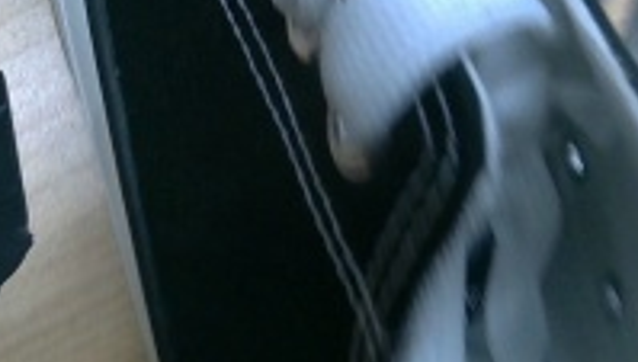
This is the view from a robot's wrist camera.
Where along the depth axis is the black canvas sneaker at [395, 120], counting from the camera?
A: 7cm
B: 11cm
A
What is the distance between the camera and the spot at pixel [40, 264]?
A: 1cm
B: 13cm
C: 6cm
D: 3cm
B
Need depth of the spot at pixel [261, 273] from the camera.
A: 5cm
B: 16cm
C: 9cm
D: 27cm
C
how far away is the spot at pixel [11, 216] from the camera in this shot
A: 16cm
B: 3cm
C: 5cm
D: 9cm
D
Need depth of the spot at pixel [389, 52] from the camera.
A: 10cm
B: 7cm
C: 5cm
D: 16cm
B
